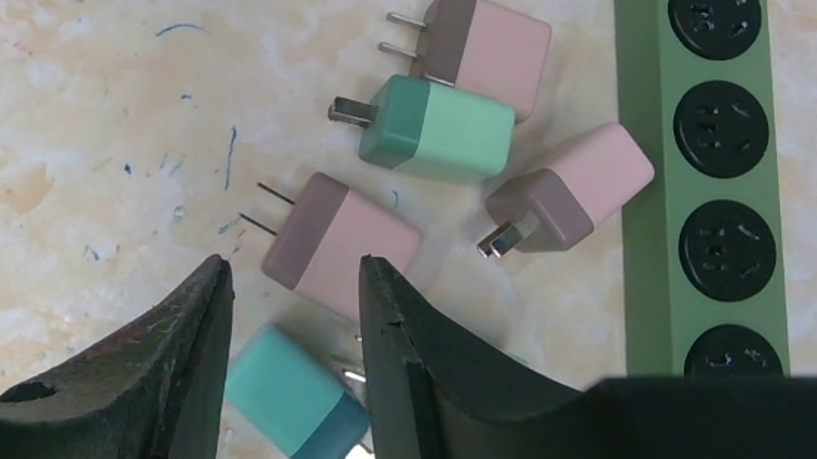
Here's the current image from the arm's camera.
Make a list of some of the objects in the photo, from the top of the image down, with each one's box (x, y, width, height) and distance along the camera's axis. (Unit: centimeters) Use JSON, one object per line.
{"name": "green charger", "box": [328, 75, 188, 108], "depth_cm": 21.2}
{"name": "black power plug", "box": [674, 81, 96, 98], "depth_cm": 23.4}
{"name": "pink charger", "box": [477, 122, 177, 135], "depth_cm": 21.2}
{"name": "pink charger", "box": [241, 173, 182, 149], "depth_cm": 21.8}
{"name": "black power plug", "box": [678, 201, 99, 102], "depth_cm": 22.9}
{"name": "black power plug", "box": [684, 325, 99, 53], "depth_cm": 22.5}

